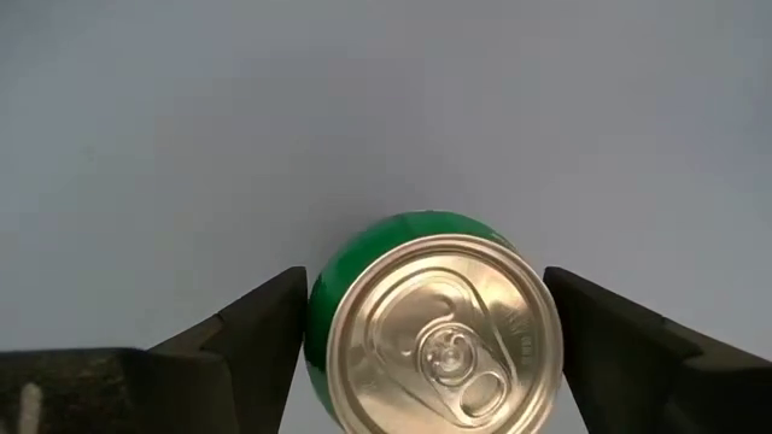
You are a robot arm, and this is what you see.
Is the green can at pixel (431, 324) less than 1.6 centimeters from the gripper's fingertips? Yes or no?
no
